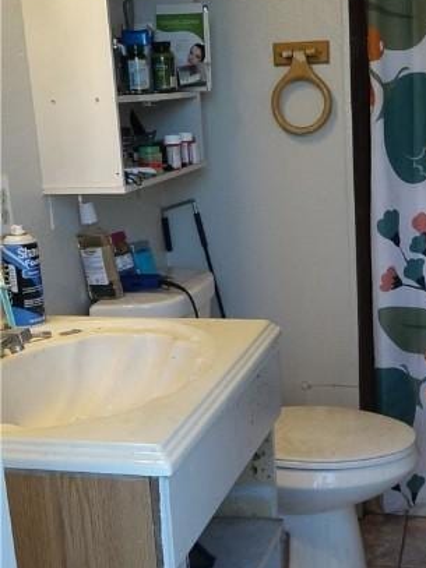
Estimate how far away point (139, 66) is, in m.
1.879
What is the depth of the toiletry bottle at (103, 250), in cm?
186.4
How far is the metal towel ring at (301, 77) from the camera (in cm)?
232.2
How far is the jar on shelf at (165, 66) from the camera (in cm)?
202.9
